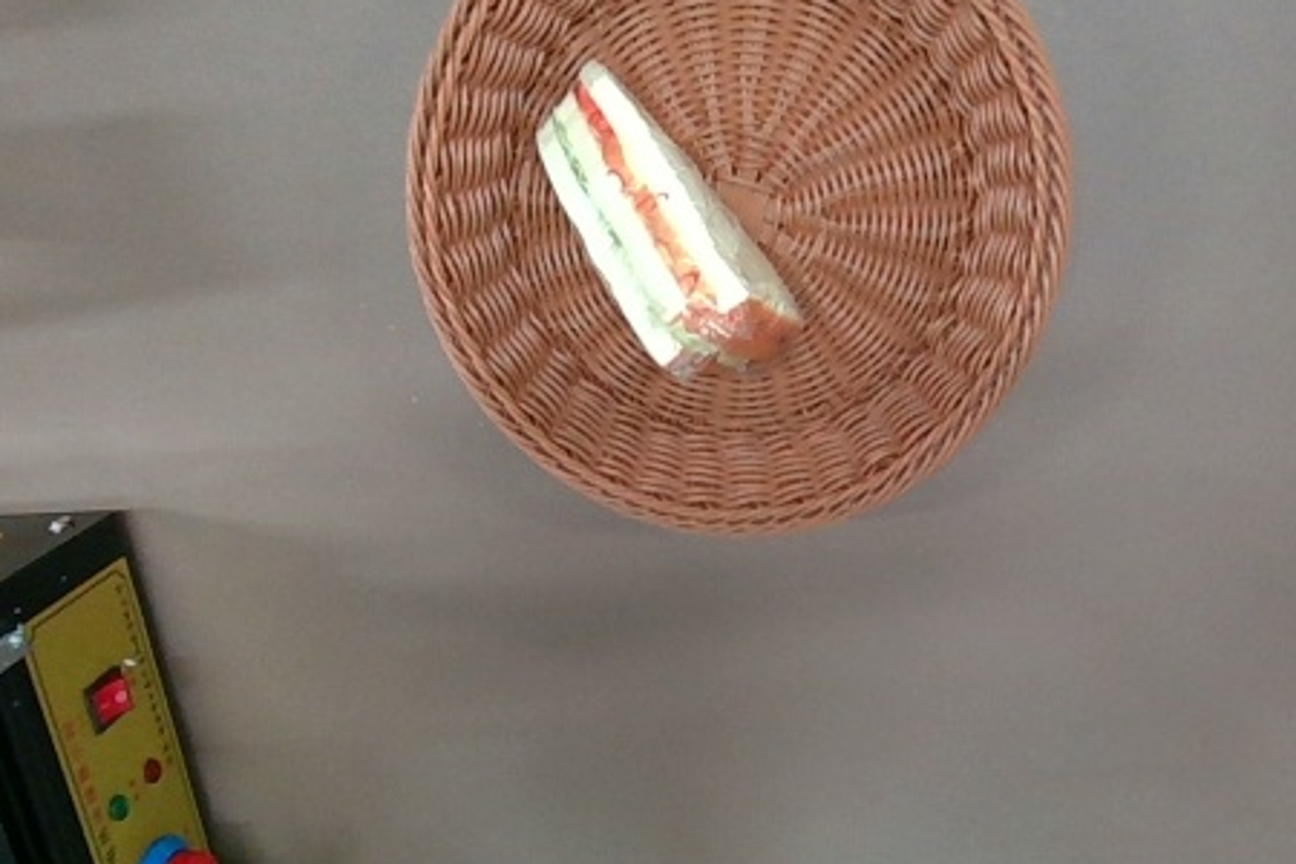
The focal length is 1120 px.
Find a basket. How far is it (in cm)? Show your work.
Position in the image: (819, 36)
Opposite edges: (410, 205), (1067, 205)
Apparent size = 1067 - 410 = 657 px
True size ≈ 28.8 cm
Depth = focal length × true size / apparent size = 1120 × 28.8 / 657 = 49.1 cm
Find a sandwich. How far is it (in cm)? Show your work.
Position in the image: (704, 298)
Opposite edges: (600, 271), (709, 187)
Apparent size = √((709 - 600)² + (271 - 187)²) = 138 px
True size ≈ 5.8 cm
Depth = focal length × true size / apparent size = 1120 × 5.8 / 138 = 47.1 cm
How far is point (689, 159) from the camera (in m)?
0.47
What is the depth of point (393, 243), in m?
0.55
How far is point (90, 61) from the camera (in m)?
0.52
